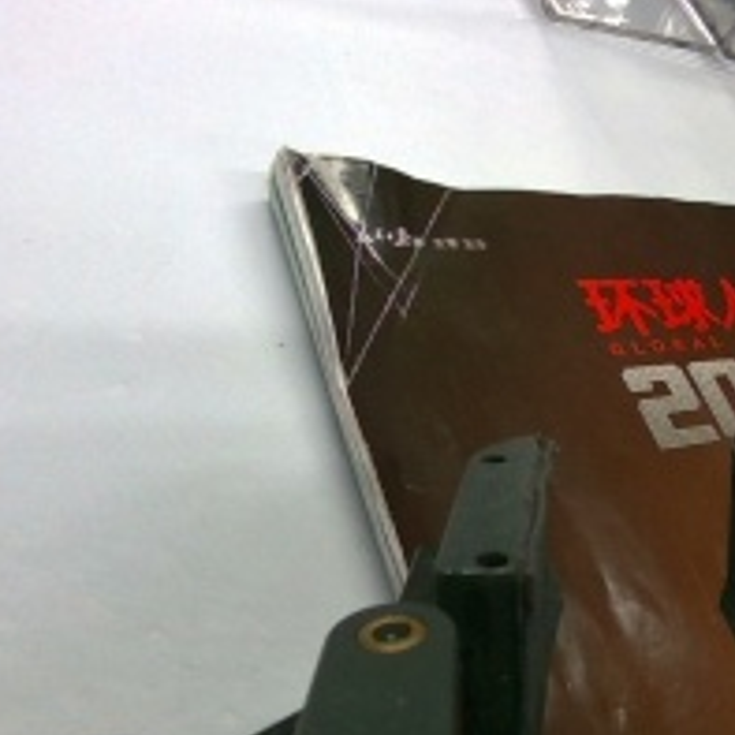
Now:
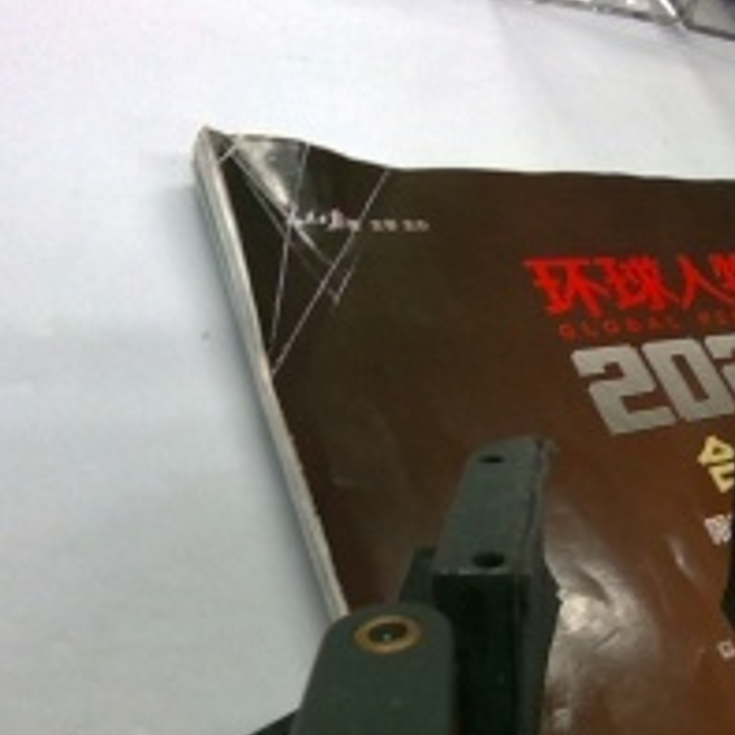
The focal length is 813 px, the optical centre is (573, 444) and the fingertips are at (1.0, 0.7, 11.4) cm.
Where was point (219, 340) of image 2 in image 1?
[295, 348]
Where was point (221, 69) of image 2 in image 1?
[293, 90]
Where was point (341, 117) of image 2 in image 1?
[403, 138]
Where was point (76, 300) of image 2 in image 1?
[164, 308]
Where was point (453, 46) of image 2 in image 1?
[505, 71]
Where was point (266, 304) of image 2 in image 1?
[341, 316]
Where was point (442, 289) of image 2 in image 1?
[501, 305]
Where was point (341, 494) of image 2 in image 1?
[412, 500]
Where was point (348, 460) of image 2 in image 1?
[418, 468]
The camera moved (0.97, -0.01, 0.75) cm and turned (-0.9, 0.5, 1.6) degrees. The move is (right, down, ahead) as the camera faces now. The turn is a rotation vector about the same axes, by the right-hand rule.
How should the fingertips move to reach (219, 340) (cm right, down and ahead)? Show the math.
In image 1: (295, 348)
Lens distortion: small
With the camera's turn undone = (295, 348) rotated by (0.9, -0.5, -1.6) degrees = (284, 343)
Parallax in x = 284 - 219 = 65 px
Pixels from centre = 284 - 573 = -289 px
Depth = (focal length × move right - pixels from centre × move ahead) / parallax = (813 × 0.97 - (-289) × 0.75) / 65 = (788.61 - (-216.75)) / 65 = 1005.36 / 65 = 15.5 cm
Right of the camera = (x - centre x) × depth / focal length = (219 - 573) × 15.5 / 813 = -6.7 cm
Down from the camera = (y - centre y) × depth / focal length = (340 - 444) × 15.5 / 813 = -2.0 cm
Offset = (right, down, depth) - fingertips = (-6.7, -2.0, 15.5) - (1.0, 0.7, 11.4) = (-7.7, -2.7, 4.1) cm
Is that point where the fingertips would close? no
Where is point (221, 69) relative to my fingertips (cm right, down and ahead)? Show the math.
In image 1: (293, 90)
Lens distortion: small
With the camera's turn undone = (293, 90) rotated by (0.9, -0.5, -1.6) degrees = (273, 82)
Parallax in x = 273 - 221 = 52 px
Pixels from centre = 273 - 573 = -300 px
Depth = (focal length × move right - pixels from centre × move ahead) / parallax = (813 × 0.97 - (-300) × 0.75) / 52 = (788.61 - (-225)) / 52 = 1013.61 / 52 = 19.5 cm
Right of the camera ≈ -8.5 cm
Down from the camera ≈ -9.1 cm
Offset = (right, down, depth) - fingertips = (-8.5, -9.1, 19.5) - (1.0, 0.7, 11.4) = (-9.5, -9.8, 8.1) cm
Is that point where the fingertips would close? no
